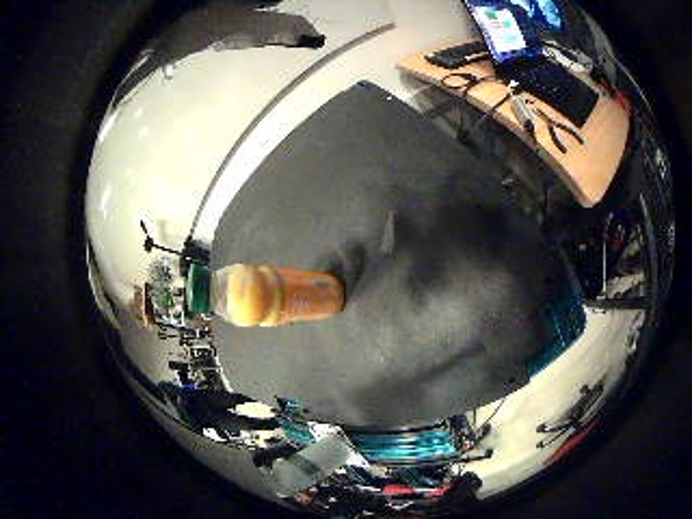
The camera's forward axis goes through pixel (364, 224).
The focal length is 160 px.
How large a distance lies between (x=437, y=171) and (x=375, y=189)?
111 millimetres

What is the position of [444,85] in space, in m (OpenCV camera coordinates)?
(0.191, -0.349, 0.325)

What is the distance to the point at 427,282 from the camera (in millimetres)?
198

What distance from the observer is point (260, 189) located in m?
0.536

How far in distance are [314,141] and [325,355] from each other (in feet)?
1.793

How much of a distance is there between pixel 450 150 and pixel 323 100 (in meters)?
0.622

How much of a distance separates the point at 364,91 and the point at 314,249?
0.547m

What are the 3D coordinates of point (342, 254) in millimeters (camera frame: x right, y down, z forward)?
(-46, 56, 271)

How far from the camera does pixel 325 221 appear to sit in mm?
317

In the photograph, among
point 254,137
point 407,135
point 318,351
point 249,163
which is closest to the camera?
point 318,351

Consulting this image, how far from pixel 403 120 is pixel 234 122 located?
71.9 centimetres

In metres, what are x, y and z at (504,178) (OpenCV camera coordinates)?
(0.709, -0.223, 0.701)

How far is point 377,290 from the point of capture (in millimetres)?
223

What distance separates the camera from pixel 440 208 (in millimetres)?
224

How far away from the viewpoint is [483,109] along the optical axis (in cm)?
27.9

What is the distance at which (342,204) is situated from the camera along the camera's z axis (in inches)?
12.35

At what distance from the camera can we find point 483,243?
18.0 cm

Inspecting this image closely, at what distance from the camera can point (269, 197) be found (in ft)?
1.535

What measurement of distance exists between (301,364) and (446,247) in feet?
1.039

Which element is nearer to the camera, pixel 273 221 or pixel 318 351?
pixel 318 351

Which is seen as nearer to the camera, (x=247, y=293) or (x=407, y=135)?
(x=247, y=293)

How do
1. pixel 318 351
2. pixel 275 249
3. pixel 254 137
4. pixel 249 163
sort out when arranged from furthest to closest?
pixel 249 163
pixel 254 137
pixel 275 249
pixel 318 351

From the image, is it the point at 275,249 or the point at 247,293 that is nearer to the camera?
the point at 247,293
